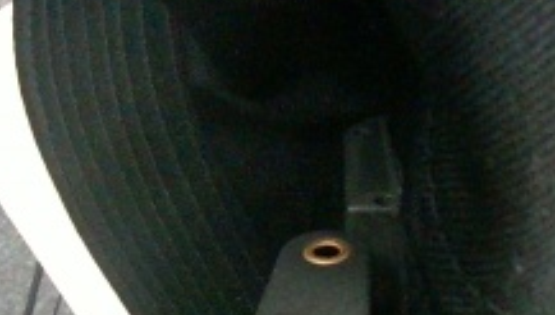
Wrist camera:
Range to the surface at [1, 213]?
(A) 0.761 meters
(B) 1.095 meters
B
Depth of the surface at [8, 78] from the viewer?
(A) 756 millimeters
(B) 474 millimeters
B
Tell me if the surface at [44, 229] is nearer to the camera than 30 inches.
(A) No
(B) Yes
B
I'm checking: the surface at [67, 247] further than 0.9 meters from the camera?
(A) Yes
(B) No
B
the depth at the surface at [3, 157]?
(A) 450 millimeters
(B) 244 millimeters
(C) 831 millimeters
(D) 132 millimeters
A
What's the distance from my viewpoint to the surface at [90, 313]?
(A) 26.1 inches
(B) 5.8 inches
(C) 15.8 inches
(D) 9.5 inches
C
